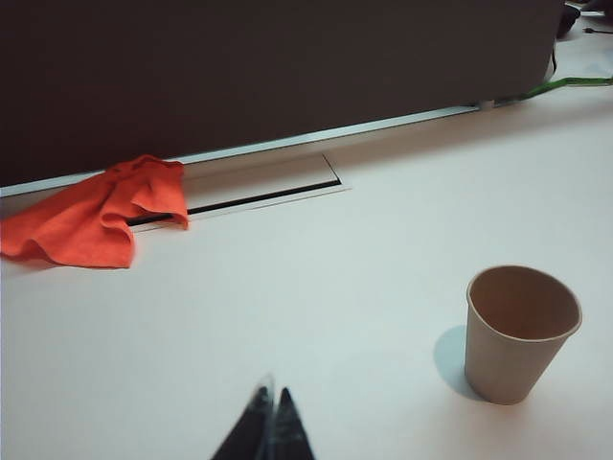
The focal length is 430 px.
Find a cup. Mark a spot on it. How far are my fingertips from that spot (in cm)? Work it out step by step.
Where the fingertips would meet: pixel (272, 405), depth ≈ 9.5 cm
Cup: pixel (524, 313), depth ≈ 34.9 cm
Ahead = object depth − fingertip depth = 34.9 − 9.5 = 25.4 cm
Right of the fingertips ≈ 17.7 cm
Down from the fingertips ≈ 2.8 cm
Straight-line distance = √(ahead² + right² + down²) = √(25.4² + 17.7² + 2.8²) = 31.1 cm
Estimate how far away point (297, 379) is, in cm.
37.5
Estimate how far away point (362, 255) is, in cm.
49.4
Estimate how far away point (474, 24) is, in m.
0.66
